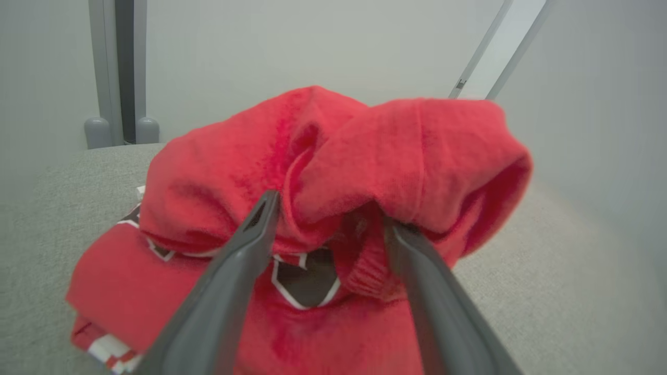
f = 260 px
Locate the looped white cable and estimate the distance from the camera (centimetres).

I can't spot any looped white cable.

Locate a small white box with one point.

I can't answer that: there isn't a small white box in the photo.

How far away does the jersey seen at (x=120, y=281) sit from the point where this was shot? Round it.

roughly 10 centimeters

Okay, how far behind pixel (x=157, y=117) does pixel (x=520, y=111) sit? Round it.

roughly 29 centimeters

